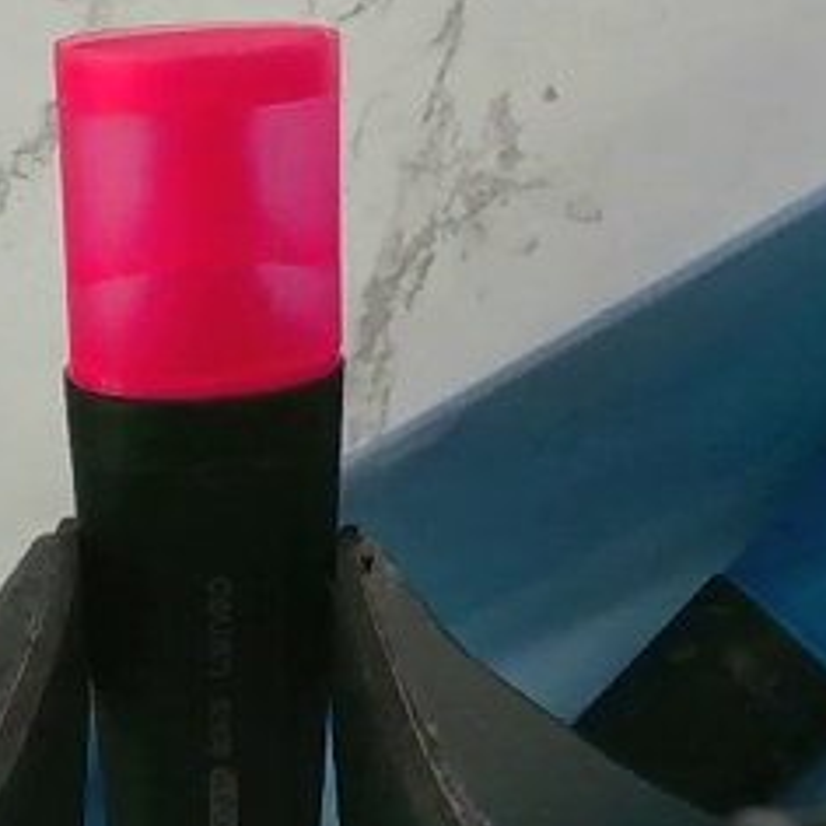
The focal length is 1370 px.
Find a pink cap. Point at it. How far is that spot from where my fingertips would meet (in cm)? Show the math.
Where the fingertips would meet: at (217, 572), depth ≈ 14.9 cm
Pink cap: at (197, 134), depth ≈ 11.9 cm
Forward = object depth − fingertip depth = 11.9 − 14.9 = -3.0 cm
Right of the fingertips ≈ -0.1 cm
Down from the fingertips ≈ -4.2 cm
Total distance = √(forward² + right² + down²) = √((-3.0)² + (-0.1)² + (-4.2)²) = 5.2 cm
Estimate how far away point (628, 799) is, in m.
0.08
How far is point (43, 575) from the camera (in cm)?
12.9
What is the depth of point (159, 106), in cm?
11.9
